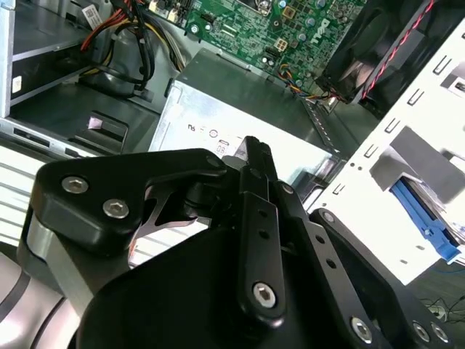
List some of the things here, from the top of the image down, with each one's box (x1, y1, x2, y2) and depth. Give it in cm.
- black cooling fan: [317, 0, 465, 116]; 19.1 cm
- green motherboard: [185, 0, 367, 93]; 30.7 cm
- black cable bundle: [89, 0, 155, 98]; 28.0 cm
- blue plastic drive bracket: [390, 180, 461, 263]; 29.7 cm

